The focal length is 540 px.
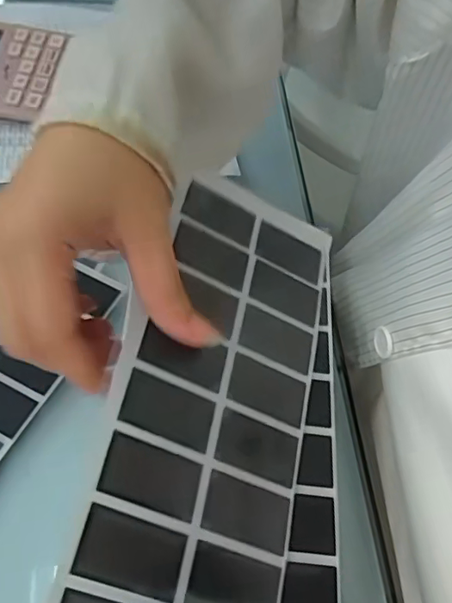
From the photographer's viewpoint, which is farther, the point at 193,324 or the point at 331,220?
the point at 331,220

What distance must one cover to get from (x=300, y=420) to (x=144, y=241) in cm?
11.2

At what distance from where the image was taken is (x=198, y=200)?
0.930 ft

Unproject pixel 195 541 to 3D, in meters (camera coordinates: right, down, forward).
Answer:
(-0.012, 0.094, 0.201)

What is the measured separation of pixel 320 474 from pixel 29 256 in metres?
0.157

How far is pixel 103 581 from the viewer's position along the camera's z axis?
0.580 ft

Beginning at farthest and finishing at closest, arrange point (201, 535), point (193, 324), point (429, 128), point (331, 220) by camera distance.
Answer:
point (331, 220) > point (429, 128) > point (193, 324) > point (201, 535)

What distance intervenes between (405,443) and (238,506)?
0.105 metres

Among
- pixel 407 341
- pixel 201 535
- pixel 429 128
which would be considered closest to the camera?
pixel 201 535

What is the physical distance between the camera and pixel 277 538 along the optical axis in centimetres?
22.1

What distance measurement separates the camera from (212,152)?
31.1 cm

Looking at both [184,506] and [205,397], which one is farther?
[205,397]

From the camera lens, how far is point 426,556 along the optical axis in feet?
0.843

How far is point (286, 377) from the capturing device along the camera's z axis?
10.31 inches

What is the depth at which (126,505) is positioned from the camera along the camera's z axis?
19.3 cm

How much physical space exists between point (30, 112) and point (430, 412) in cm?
35.0

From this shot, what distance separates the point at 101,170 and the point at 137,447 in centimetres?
10.8

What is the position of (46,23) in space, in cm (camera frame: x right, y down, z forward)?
(-15.7, -23.8, 48.1)

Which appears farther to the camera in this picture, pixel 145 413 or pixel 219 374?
pixel 219 374

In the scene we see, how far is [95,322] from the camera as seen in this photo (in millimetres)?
253

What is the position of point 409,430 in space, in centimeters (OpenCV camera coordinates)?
(9.2, 6.6, 27.1)

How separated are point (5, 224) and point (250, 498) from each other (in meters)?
0.147

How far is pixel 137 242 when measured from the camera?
0.713 feet
